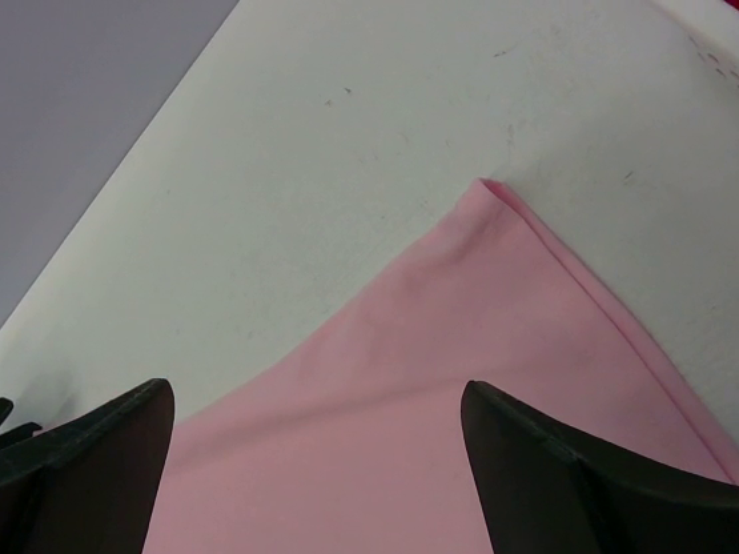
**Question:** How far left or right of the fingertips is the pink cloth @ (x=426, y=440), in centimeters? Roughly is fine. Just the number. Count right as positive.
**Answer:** 6

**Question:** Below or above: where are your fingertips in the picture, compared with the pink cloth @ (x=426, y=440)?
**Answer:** above

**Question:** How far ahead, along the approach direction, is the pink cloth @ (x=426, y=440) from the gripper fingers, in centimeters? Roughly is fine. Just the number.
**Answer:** 5

